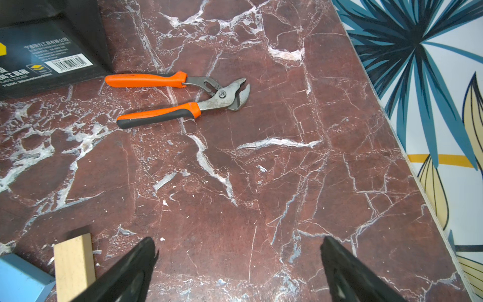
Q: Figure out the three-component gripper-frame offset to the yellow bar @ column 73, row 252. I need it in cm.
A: left 18.4, down 9.2, forward 5.6
